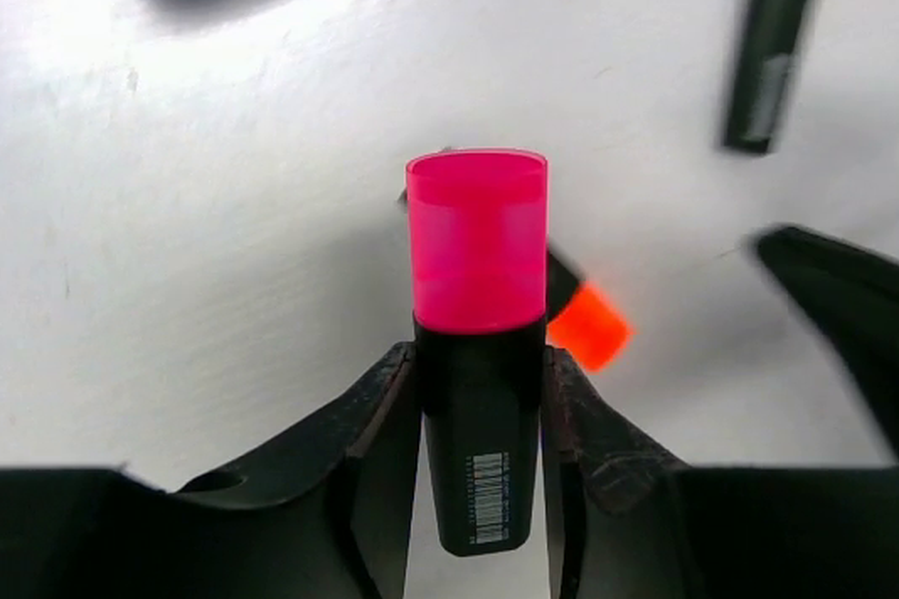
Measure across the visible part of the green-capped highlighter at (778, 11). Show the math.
Physical span ≈ 2.4 cm
Edge pixels: (746, 3), (804, 19)
Apparent span = √((804 - 746)² + (19 - 3)²) = 60 px
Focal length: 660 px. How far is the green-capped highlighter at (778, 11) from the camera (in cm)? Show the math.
Depth = focal length × physical span / apparent span = 660 × 2.4 / 60 = 26.4 cm
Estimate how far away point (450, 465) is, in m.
0.148
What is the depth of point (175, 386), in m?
0.232
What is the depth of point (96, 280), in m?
0.216
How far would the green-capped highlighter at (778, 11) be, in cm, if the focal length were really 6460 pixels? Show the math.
Depth = focal length × physical span / apparent span = 6460 × 2.4 / 60 = 258.4 cm
